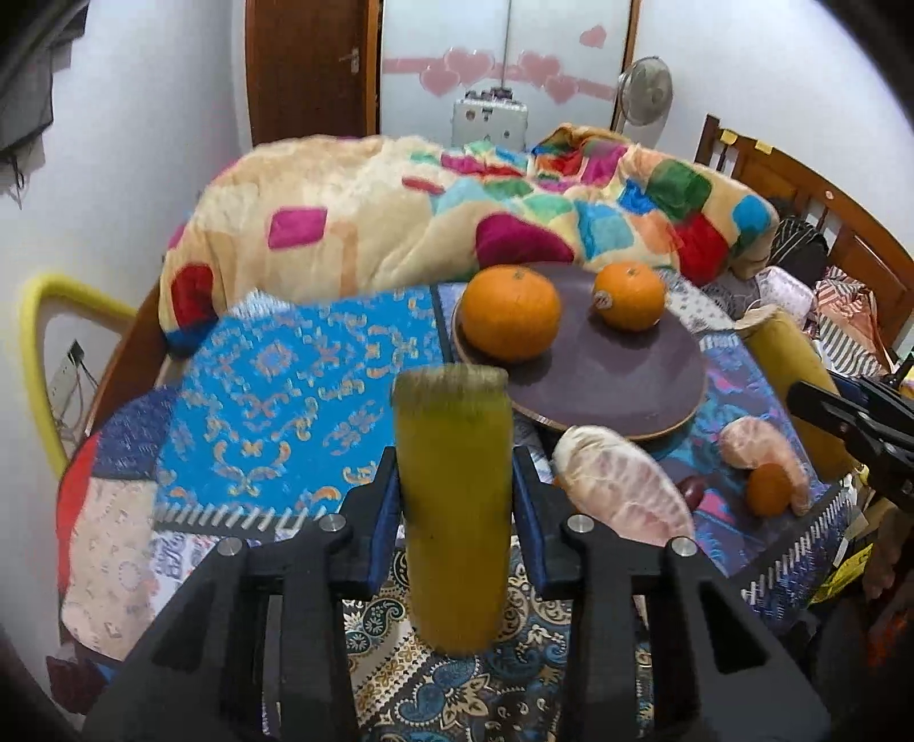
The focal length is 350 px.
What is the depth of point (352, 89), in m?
1.757
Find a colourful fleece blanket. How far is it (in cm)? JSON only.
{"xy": [309, 220], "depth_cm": 45.9}
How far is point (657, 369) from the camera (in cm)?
23.9
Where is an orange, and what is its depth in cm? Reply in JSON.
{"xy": [509, 305], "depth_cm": 20.4}
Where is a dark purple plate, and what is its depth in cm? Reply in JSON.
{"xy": [639, 384], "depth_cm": 22.8}
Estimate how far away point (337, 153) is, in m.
0.679
